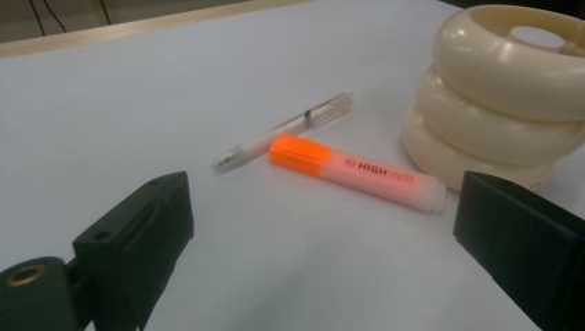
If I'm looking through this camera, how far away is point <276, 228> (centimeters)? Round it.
Approx. 18 centimeters.

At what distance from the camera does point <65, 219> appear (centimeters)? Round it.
Approx. 18 centimeters.

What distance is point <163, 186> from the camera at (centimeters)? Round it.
Approx. 8 centimeters.

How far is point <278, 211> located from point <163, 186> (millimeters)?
Approx. 116 millimeters.

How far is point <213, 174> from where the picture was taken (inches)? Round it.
Approx. 8 inches.

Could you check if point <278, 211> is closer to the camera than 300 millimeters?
Yep.

